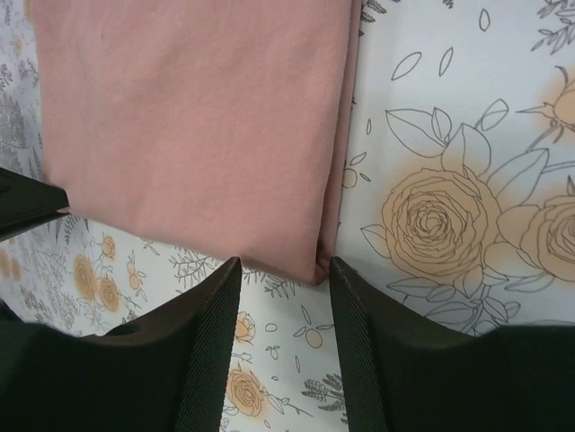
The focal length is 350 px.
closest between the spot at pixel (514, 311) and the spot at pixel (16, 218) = spot at pixel (514, 311)
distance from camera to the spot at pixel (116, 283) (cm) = 26.8
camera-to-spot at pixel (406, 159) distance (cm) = 13.0
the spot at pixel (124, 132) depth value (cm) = 20.6
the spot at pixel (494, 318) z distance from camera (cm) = 11.9
